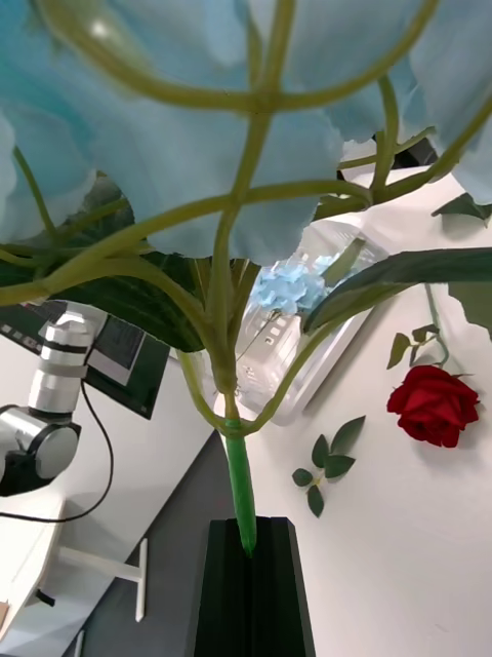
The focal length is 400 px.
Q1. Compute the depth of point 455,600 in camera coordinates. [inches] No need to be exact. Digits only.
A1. 15

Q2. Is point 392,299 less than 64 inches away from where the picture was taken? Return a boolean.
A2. true

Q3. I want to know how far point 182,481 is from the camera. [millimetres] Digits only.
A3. 3028

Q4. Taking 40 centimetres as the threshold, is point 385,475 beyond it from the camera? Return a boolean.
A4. true

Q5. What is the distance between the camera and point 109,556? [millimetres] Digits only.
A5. 3117

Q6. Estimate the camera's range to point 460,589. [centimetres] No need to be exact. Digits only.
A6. 37

